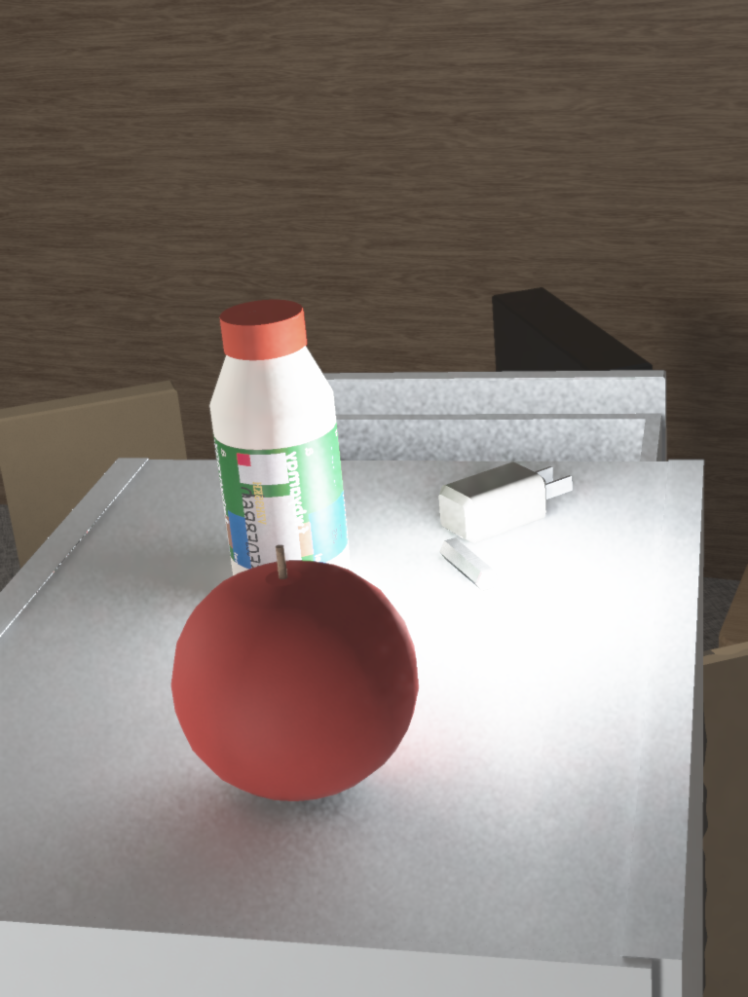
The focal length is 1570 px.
<question>Find the depth of the bottle @ (277, 441). (Unit: inches) A rough figure will do. Format: JSON</question>
<answer>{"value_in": 22}</answer>
<question>how far away is point (458, 970) from the bottle @ (277, 441)
(Unit: inches) A rough figure will do. Format: JSON</question>
<answer>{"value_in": 9}</answer>
<question>does the plug @ (498, 500) sit further than 20 in away from the lens
Format: JSON</question>
<answer>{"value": true}</answer>
<question>How far is point (675, 415) from where the picture was taken, in inches? A rough figure will do. Format: JSON</question>
<answer>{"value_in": 144}</answer>
<question>Which of these two is further from the camera: point (458, 970), point (254, 558)? Format: JSON</question>
<answer>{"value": "point (254, 558)"}</answer>
